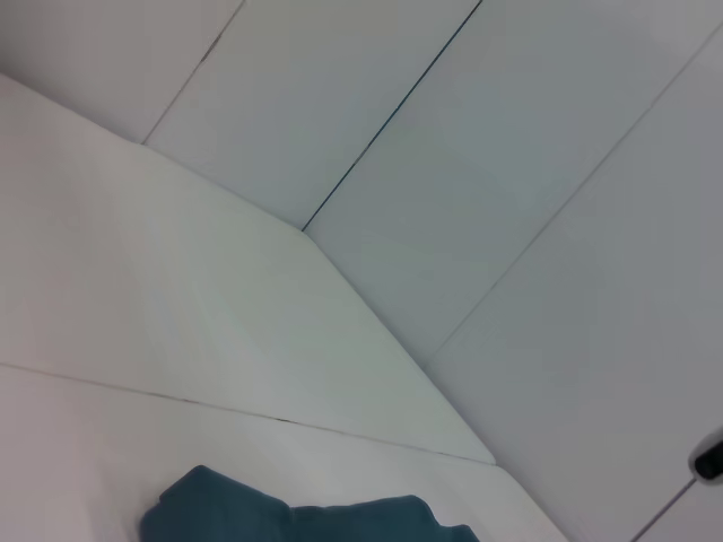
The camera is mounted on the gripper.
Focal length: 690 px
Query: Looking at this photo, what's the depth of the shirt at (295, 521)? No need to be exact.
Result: That's 19 in.
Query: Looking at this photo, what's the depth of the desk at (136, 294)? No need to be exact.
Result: That's 24 in.
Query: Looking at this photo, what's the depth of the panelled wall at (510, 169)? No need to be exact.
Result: That's 42 in.
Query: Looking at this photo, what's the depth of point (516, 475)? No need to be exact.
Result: That's 38 in.
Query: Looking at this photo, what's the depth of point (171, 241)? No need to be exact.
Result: That's 31 in.
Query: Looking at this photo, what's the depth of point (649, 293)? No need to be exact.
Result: That's 36 in.
